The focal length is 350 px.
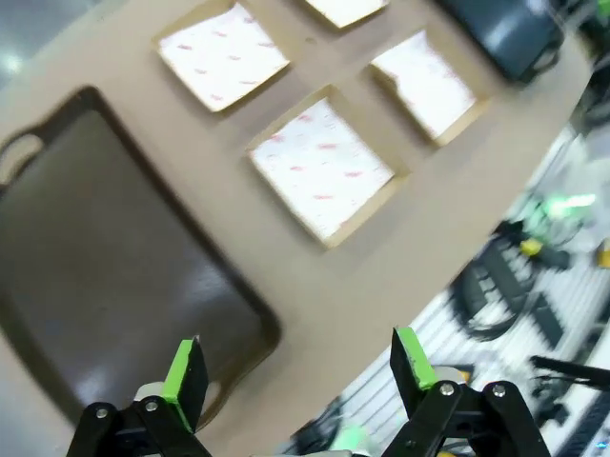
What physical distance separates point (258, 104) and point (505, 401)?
0.392 meters

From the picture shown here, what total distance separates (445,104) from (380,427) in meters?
0.533

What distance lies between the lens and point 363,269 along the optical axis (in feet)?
1.314

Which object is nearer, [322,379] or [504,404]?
[504,404]

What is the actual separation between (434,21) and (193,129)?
0.402 meters

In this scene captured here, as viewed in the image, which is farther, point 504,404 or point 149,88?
point 149,88

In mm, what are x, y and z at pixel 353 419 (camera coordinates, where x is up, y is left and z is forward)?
(-316, -82, 524)

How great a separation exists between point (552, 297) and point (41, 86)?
1024 mm

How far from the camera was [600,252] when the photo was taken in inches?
25.76

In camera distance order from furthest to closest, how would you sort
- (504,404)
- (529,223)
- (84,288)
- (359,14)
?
1. (529,223)
2. (359,14)
3. (84,288)
4. (504,404)

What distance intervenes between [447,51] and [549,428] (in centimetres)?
86.2

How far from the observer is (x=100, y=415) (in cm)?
8.3

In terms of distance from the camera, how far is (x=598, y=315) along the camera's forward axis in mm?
654

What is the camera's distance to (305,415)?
37.4cm

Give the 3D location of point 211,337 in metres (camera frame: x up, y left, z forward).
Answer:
(-0.115, 0.103, 0.361)

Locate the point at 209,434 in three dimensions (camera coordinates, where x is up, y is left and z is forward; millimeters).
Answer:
(-239, 113, 350)

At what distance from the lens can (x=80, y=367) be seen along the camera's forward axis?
1.078ft

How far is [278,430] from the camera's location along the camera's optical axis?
14.42 inches

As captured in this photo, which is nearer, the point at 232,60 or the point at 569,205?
the point at 232,60

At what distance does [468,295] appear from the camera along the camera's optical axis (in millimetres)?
566

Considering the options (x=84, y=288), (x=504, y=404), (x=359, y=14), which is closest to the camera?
(x=504, y=404)

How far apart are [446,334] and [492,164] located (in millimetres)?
309

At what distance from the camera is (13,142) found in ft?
1.008
